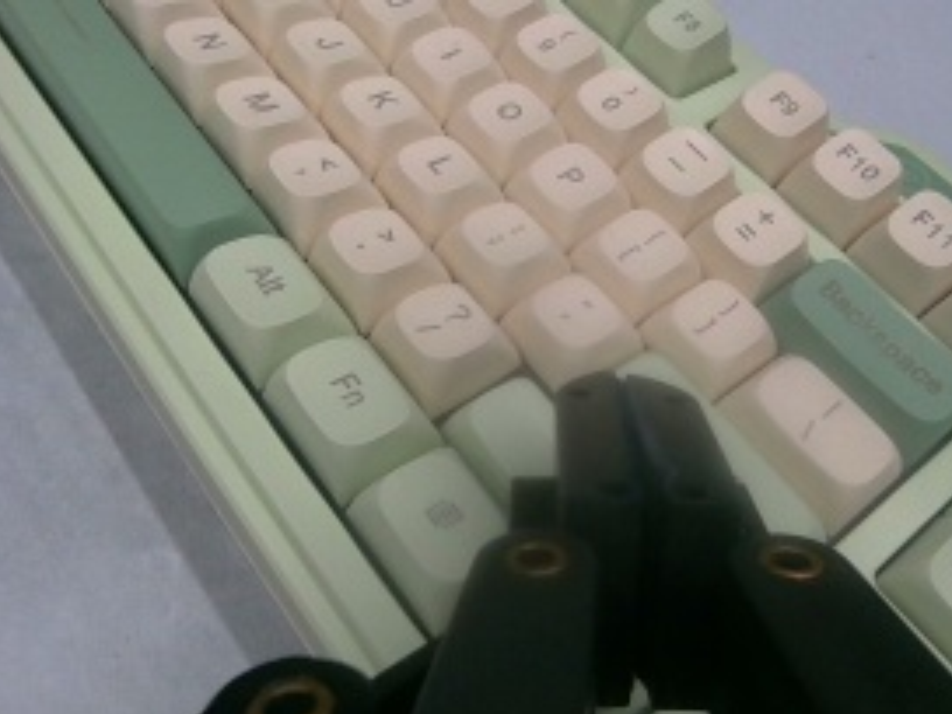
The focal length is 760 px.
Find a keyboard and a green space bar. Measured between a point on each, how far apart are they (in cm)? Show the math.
Keyboard: pixel (404, 208), depth ≈ 13.2 cm
Green space bar: pixel (183, 197), depth ≈ 12.2 cm
Difference in the image plane ≈ 3.3 cm
Depth difference = 13.2 − 12.2 = 1.0 cm
Total distance = √(difference in the image plane² + depth difference²) = √(3.3² + 1.0²) = 3.4 cm
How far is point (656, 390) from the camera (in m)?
0.10
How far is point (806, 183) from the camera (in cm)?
14.4
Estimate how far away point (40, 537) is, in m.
0.12
